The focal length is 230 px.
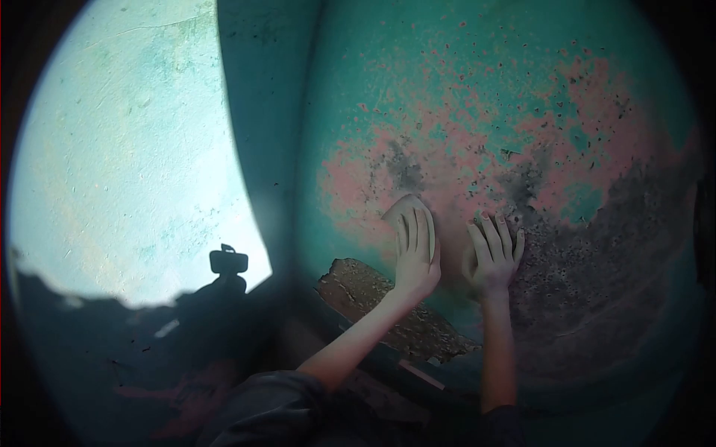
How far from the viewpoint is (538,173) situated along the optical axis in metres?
0.235

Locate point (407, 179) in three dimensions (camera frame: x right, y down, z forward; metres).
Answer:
(0.077, -0.088, 0.379)

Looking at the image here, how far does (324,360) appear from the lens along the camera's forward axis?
0.985 ft

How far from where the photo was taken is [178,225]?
0.258 meters

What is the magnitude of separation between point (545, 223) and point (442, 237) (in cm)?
19.3

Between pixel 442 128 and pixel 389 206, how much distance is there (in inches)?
7.45

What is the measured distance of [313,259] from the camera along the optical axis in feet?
2.589

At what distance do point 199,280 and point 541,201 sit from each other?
0.610m

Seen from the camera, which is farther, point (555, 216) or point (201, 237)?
point (201, 237)

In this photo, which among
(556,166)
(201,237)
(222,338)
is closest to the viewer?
(556,166)

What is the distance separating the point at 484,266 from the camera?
32.4 cm

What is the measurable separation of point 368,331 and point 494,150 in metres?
0.324

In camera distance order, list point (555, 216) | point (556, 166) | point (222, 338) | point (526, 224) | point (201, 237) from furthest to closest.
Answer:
1. point (222, 338)
2. point (201, 237)
3. point (526, 224)
4. point (555, 216)
5. point (556, 166)

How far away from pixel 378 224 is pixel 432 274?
165mm

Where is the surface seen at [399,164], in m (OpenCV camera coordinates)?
(0.062, -0.111, 0.369)

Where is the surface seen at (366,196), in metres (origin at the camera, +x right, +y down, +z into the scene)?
(0.009, -0.069, 0.462)

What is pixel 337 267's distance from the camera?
730 mm

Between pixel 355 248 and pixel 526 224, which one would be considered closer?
pixel 526 224

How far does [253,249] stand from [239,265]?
0.193ft

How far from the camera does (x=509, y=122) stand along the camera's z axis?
0.222 metres

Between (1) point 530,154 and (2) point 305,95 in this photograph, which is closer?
(1) point 530,154

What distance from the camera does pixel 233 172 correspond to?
1.086ft

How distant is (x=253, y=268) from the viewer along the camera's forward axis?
0.596 m
